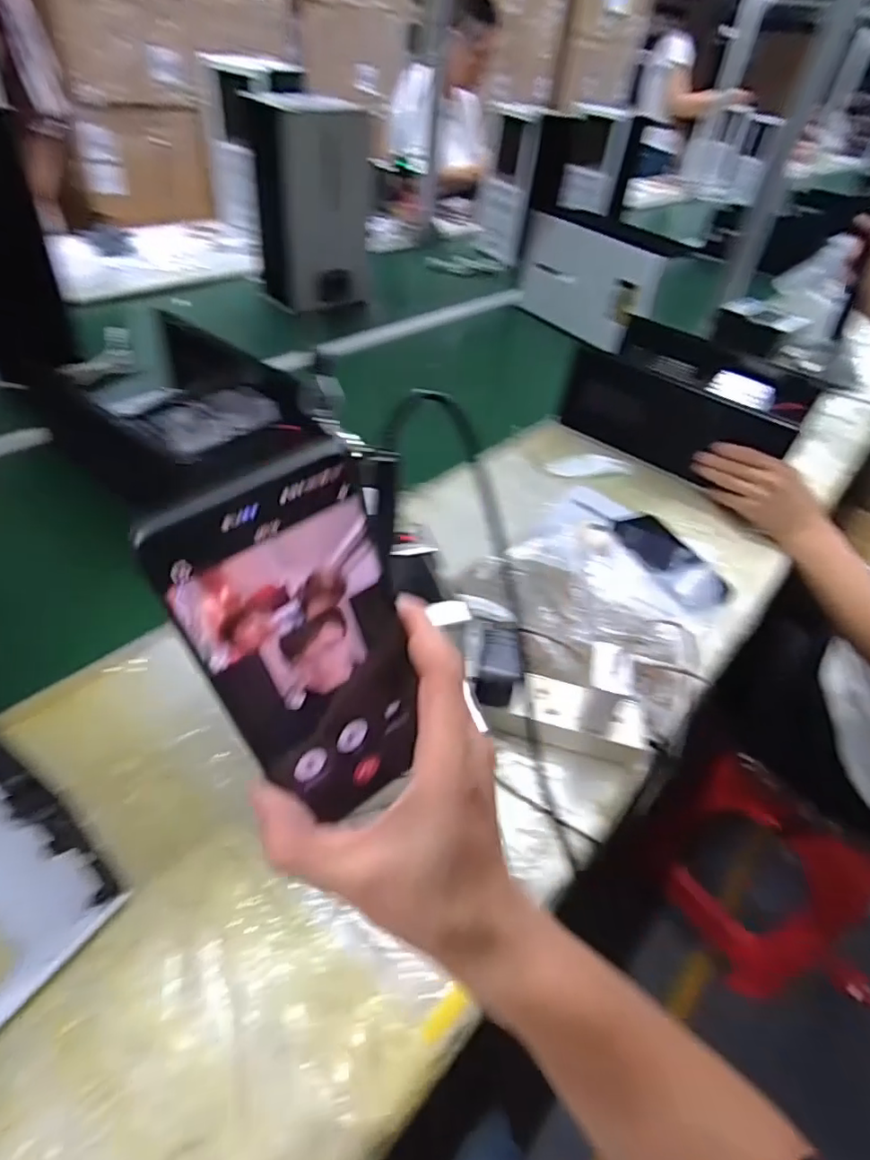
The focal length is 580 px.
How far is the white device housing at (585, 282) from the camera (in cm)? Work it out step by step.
Edge pixels: (523, 264), (651, 312)
Real size across the view ≈ 28.3 cm
Size in the image = √((651 − 523)² + (312 − 264)²) = 137 px
Depth = focal length × real size ÷ size in the image = 580 × 28.3 ÷ 137 = 119.8 cm
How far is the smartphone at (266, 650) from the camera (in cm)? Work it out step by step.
Edge pixels: (230, 479), (371, 798)
Real size across the view ≈ 13.6 cm
Size in the image = √((371 − 230)² + (798 − 479)²) = 349 px
Depth = focal length × real size ÷ size in the image = 580 × 13.6 ÷ 349 = 22.6 cm
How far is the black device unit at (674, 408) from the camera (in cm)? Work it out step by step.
Edge pixels: (571, 365), (792, 444)
Real size across the view ≈ 37.4 cm
Size in the image = √((792 − 571)² + (444 − 365)²) = 235 px
Depth = focal length × real size ÷ size in the image = 580 × 37.4 ÷ 235 = 92.3 cm
